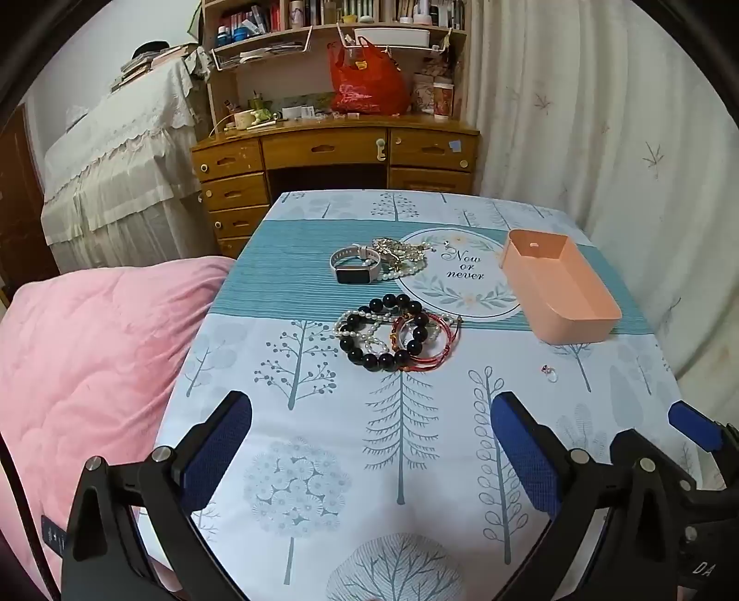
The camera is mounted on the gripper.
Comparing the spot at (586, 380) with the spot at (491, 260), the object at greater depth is the spot at (491, 260).
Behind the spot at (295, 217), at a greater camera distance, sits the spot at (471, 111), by 0.417 m.
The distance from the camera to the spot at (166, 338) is 0.459 m.
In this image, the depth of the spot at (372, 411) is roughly 0.240 m.
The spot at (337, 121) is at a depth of 0.895 m.
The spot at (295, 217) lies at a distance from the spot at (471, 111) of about 0.961 m.
